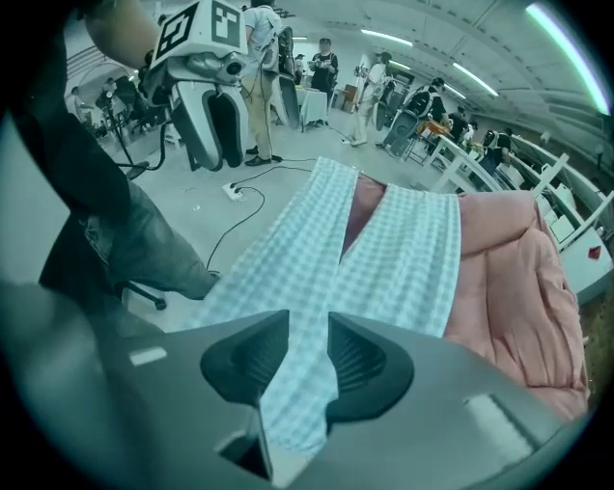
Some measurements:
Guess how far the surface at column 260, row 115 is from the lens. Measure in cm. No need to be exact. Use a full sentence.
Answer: From where the picture was taken, the surface at column 260, row 115 is about 100cm away.
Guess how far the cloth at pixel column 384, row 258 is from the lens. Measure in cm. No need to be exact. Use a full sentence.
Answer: From where the picture was taken, the cloth at pixel column 384, row 258 is about 26cm away.
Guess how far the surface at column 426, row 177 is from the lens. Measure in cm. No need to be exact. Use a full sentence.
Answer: From where the picture was taken, the surface at column 426, row 177 is about 199cm away.
